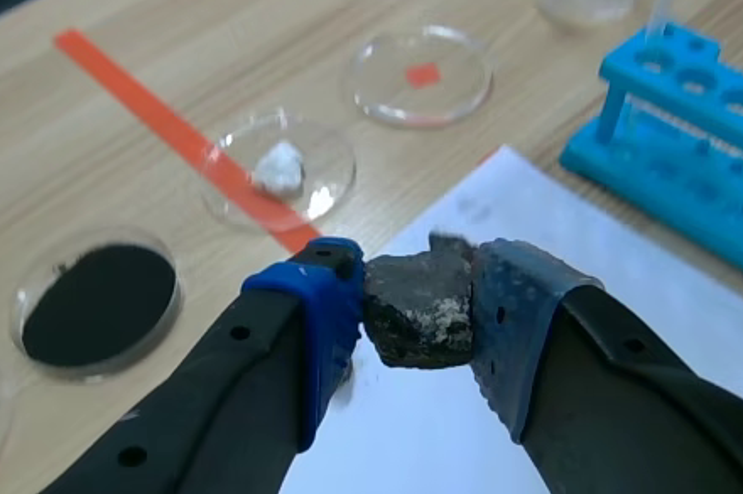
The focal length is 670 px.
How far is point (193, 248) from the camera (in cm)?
35.8
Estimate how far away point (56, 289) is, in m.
0.34
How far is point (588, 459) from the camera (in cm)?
10.4
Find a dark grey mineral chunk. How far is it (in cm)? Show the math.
Pixel: (417, 309)
Edges: (365, 298), (469, 302)
Size in pixels = √((469 - 365)² + (302 - 298)²) = 104 px
Physical size ≈ 2.3 cm
Depth = focal length × physical size / size in pixels = 670 × 2.3 / 104 = 14.8 cm
